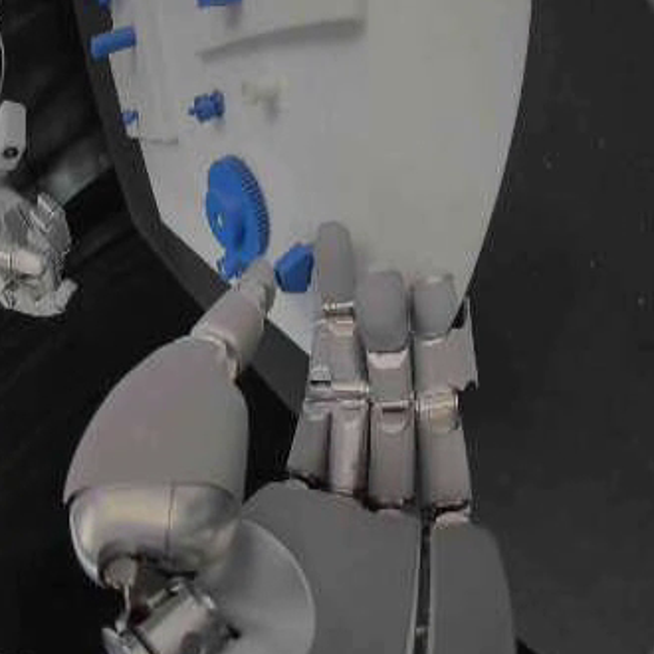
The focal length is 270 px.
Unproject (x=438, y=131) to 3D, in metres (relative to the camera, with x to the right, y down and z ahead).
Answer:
(0.041, -0.054, 0.082)

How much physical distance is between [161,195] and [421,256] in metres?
0.331

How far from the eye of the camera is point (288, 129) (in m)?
0.122

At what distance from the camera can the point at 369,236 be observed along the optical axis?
127 mm

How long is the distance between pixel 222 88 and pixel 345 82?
3.48 inches

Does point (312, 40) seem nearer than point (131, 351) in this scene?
Yes

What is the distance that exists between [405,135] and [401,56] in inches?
0.93

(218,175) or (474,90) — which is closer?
(474,90)

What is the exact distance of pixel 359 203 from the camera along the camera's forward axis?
120 mm

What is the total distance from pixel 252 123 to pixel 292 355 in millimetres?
161

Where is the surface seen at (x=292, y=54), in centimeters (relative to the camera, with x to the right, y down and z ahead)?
(-1.1, -9.7, 9.6)

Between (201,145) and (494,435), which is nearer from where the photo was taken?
(494,435)

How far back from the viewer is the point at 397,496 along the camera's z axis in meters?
0.086

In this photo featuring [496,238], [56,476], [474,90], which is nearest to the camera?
[474,90]

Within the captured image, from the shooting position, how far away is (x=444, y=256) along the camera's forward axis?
10.6cm

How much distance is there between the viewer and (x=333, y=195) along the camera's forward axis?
0.416 feet

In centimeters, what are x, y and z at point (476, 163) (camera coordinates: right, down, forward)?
(5.3, -4.4, 8.0)

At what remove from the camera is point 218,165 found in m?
0.155

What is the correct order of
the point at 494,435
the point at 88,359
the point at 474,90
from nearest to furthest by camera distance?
1. the point at 474,90
2. the point at 494,435
3. the point at 88,359

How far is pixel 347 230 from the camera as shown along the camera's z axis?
0.134 m

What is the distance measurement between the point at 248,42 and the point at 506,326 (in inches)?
6.31

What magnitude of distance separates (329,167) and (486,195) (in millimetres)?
70

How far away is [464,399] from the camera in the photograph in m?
0.139
